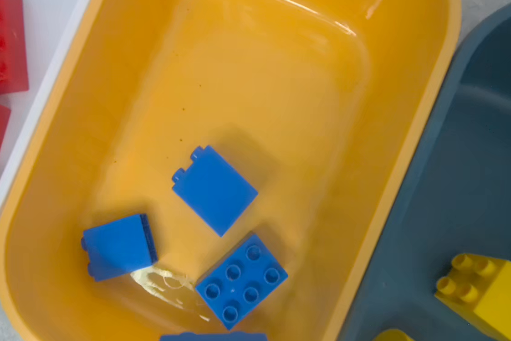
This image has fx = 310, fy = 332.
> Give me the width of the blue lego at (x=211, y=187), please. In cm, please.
3.8 cm
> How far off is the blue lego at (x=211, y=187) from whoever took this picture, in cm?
17.2 cm
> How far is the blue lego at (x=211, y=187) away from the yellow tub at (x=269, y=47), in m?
0.102 m
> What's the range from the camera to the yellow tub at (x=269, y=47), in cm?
20.4 cm
